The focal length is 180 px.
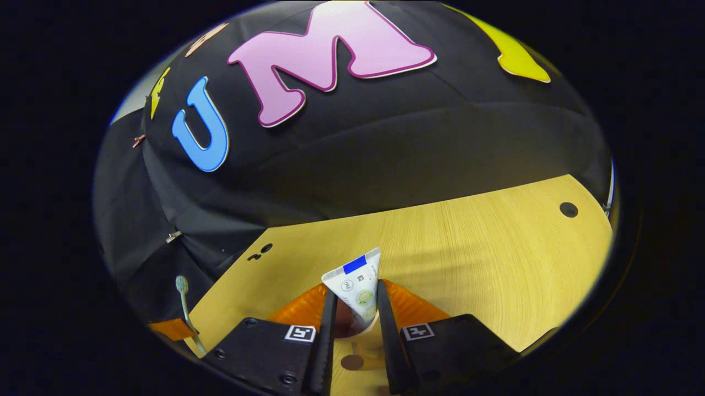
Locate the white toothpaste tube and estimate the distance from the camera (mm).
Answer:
[355,283], 116 mm

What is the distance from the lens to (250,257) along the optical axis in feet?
1.772

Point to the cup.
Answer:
[345,324]

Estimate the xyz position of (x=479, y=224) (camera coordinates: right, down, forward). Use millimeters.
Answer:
(231, 45, 264)

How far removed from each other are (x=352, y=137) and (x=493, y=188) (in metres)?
0.339

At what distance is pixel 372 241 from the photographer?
1.209 ft

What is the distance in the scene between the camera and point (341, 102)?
0.272m

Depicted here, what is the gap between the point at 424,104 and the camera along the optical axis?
243 millimetres

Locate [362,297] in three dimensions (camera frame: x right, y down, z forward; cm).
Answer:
(0.7, 7.9, 11.4)

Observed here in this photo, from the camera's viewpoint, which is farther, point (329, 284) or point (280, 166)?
point (280, 166)

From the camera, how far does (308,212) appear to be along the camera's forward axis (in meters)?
0.532

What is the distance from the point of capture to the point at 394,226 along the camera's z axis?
0.383 m

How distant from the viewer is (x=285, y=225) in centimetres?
65.2

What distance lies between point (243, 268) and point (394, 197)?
55.3 centimetres

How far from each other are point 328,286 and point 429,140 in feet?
1.016

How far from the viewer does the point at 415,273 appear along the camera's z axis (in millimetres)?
246

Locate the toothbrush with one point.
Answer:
(184,308)

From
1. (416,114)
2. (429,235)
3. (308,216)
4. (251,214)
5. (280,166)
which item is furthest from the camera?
(251,214)

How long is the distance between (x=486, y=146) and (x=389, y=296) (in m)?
0.343

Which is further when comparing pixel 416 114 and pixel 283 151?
pixel 283 151
